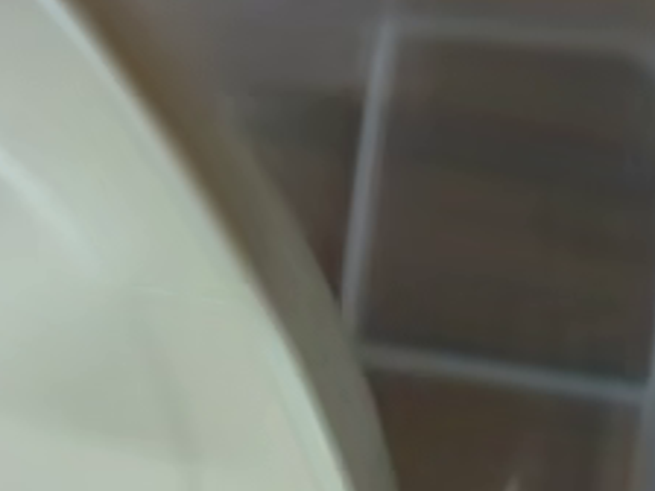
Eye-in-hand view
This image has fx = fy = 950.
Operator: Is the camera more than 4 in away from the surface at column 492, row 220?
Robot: yes
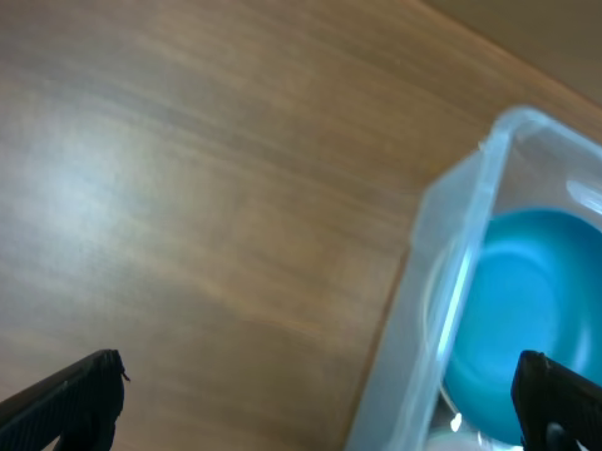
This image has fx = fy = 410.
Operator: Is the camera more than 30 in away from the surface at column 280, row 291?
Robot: no
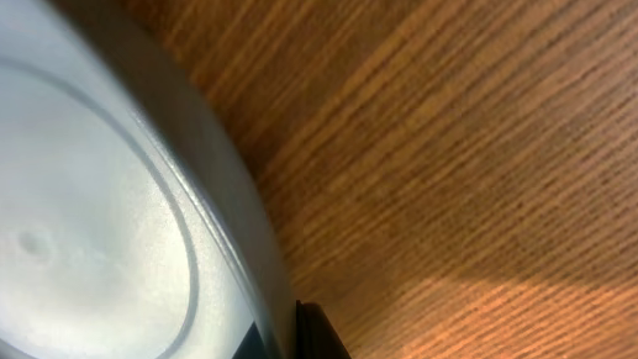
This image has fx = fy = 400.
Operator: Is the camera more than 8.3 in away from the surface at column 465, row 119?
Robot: no
